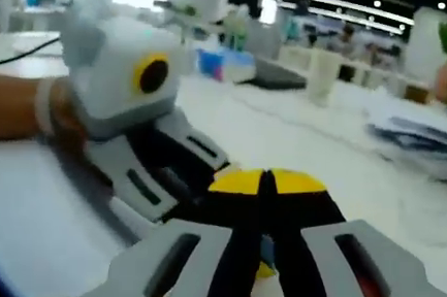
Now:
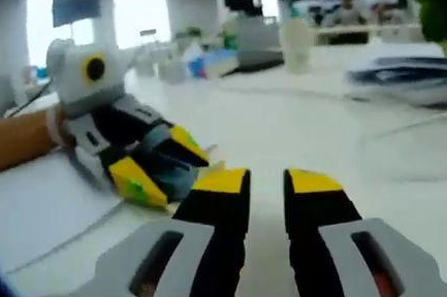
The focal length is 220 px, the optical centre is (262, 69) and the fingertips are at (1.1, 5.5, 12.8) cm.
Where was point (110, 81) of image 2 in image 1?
[163, 94]
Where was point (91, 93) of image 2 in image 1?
[134, 107]
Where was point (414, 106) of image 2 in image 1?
[433, 180]
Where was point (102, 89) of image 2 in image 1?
[151, 103]
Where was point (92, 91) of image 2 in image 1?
[136, 104]
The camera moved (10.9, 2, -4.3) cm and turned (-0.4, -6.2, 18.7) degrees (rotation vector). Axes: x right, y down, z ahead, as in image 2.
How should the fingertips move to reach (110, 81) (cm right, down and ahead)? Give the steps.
In image 1: (163, 94)
Lens distortion: too large to triangulate
Depth by eye ≈ 18.2 cm
Right of the camera ≈ -15.2 cm
Down from the camera ≈ 1.2 cm
From the fingertips = (right, down, depth) − fingertips = (-15.2, 1.2, 18.2) − (1.1, 5.5, 12.8) = (-16.3, -4.3, 5.4) cm
Between the fingers? no
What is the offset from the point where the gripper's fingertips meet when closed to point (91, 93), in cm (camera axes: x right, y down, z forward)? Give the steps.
In image 1: (134, 107)
Lens distortion: too large to triangulate
Depth by eye ≈ 16.1 cm
Right of the camera ≈ -16.3 cm
Down from the camera ≈ 2.2 cm
From the fingertips = (right, down, depth) − fingertips = (-16.3, 2.2, 16.1) − (1.1, 5.5, 12.8) = (-17.4, -3.3, 3.3) cm
Between the fingers? no
